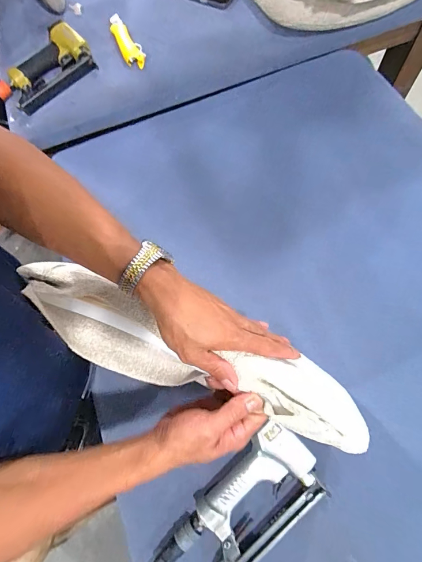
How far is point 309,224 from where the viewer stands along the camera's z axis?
24.09 inches

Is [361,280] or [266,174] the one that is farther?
[266,174]

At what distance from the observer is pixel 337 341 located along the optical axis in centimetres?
53.9

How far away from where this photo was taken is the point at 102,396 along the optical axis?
1.806 feet

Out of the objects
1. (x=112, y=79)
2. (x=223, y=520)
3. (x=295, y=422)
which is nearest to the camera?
(x=295, y=422)

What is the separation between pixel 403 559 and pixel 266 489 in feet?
0.649

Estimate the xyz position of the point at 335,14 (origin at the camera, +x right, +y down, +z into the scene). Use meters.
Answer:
(0.247, -0.528, 0.675)

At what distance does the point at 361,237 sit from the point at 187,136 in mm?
393

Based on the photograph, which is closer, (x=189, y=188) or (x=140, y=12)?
(x=189, y=188)

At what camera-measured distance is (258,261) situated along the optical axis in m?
0.605

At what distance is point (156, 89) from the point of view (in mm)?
743

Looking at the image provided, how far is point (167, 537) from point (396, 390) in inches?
15.41

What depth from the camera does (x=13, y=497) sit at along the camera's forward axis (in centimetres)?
30.8

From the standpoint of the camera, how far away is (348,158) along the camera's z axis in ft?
2.114

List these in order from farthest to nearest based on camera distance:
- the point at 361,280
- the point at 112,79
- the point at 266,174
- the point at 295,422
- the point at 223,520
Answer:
the point at 112,79 > the point at 266,174 > the point at 361,280 > the point at 223,520 > the point at 295,422

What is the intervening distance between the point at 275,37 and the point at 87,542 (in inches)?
60.40

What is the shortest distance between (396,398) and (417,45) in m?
0.879

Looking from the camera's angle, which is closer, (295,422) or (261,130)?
(295,422)

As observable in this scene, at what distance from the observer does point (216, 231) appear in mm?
637

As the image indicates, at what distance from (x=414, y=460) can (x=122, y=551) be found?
3.468 ft

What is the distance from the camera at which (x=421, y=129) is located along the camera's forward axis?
0.669m

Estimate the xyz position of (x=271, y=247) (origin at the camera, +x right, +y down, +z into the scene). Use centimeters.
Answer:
(10.8, -5.9, 61.1)

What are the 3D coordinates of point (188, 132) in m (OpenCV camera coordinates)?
(-0.047, -0.305, 0.698)
